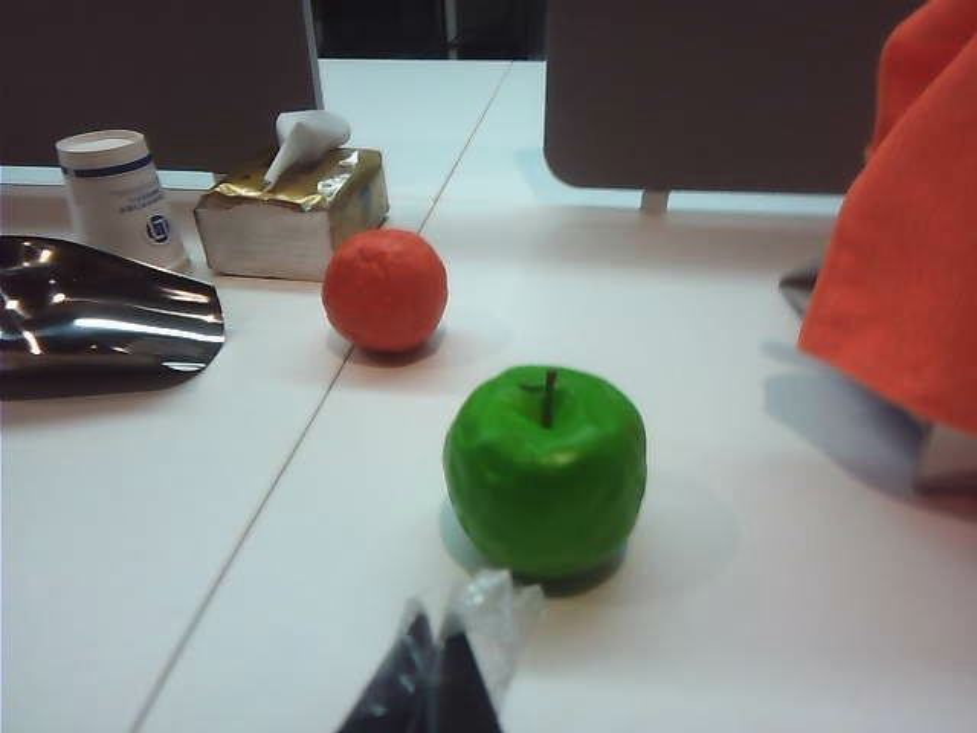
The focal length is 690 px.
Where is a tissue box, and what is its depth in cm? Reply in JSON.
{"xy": [289, 216], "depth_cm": 48.2}
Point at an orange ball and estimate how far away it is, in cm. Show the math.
Pixel: (385, 289)
Endpoints: (322, 290), (448, 290)
Size in the image = 448 − 322 = 126 px
Actual size ≈ 7.1 cm
Depth = focal length × actual size / size in the image = 690 × 7.1 / 126 = 38.9 cm
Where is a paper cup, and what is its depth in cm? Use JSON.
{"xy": [122, 196], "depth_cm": 46.2}
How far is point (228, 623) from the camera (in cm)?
26.2
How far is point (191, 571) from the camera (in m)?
0.283
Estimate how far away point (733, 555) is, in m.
0.291
